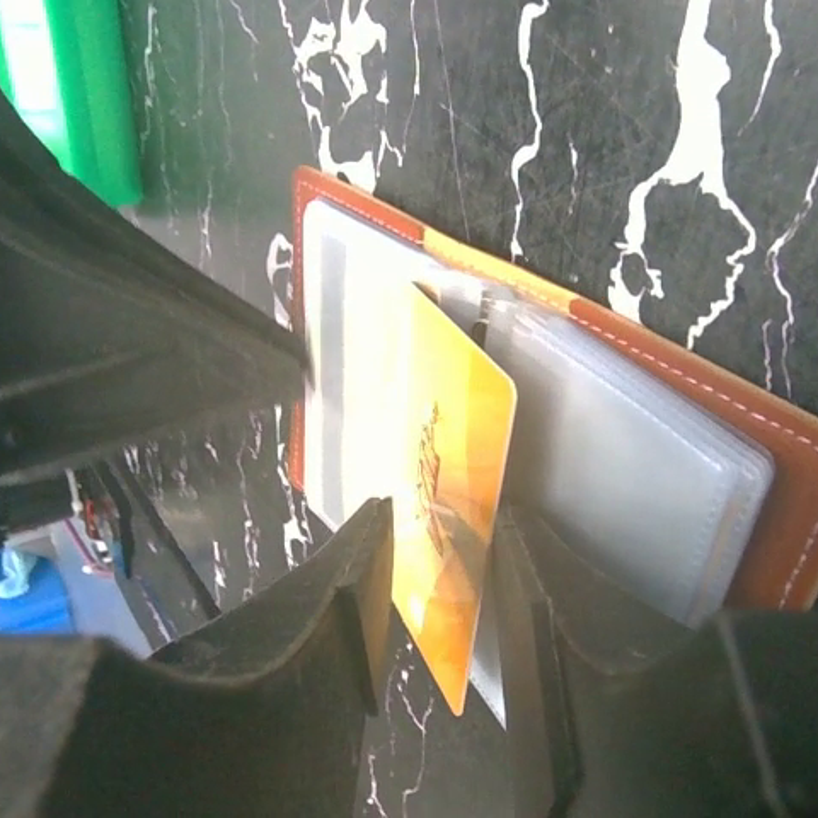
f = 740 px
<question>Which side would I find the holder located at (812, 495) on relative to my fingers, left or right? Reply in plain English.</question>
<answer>The lateral correction needed for the holder located at (812, 495) is to the right.</answer>
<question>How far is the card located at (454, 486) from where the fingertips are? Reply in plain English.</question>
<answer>The Euclidean distance from the gripper fingertips to the card located at (454, 486) is 9 millimeters.</answer>
